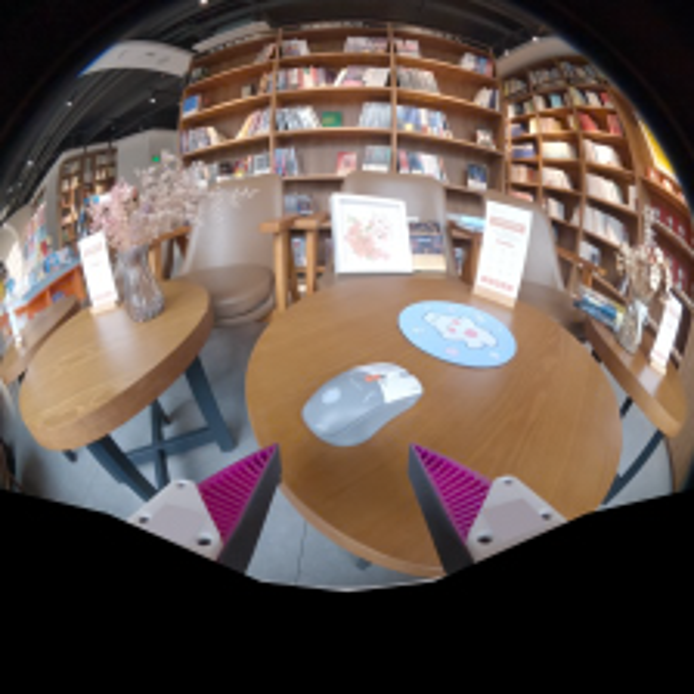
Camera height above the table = 20.7 centimetres
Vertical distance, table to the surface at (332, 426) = 1.5 centimetres
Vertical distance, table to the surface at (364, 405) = 3.1 centimetres
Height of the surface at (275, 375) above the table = 0.0 centimetres
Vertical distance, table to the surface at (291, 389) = 0.0 centimetres
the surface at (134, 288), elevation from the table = 7.4 centimetres
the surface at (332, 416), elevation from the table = 2.2 centimetres
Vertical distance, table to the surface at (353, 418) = 2.4 centimetres
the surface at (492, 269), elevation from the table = 6.4 centimetres
